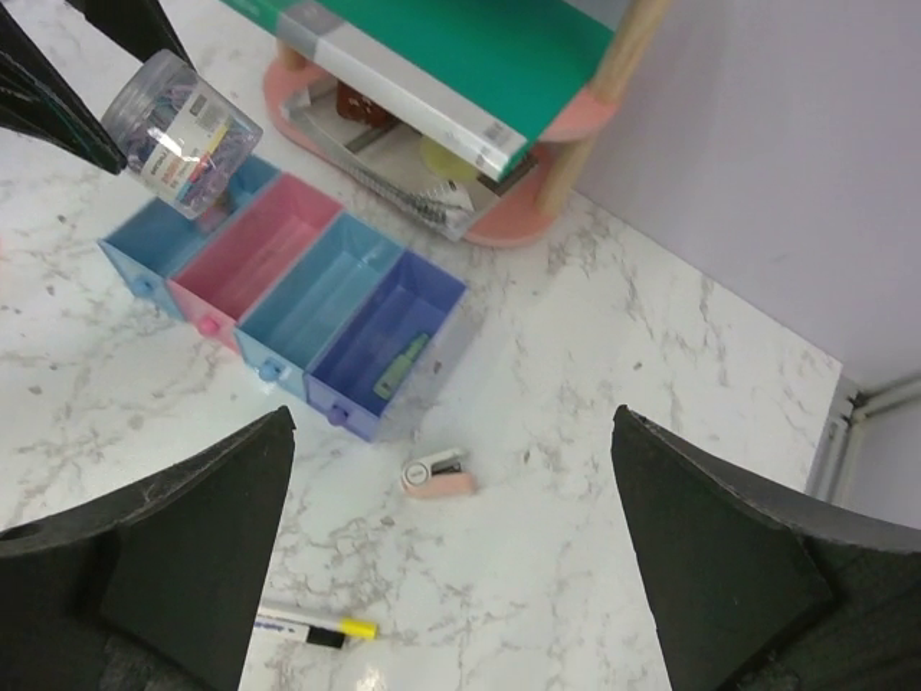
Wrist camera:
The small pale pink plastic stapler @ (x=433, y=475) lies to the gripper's left.
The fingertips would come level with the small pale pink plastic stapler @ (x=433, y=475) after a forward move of 16.4 centimeters.
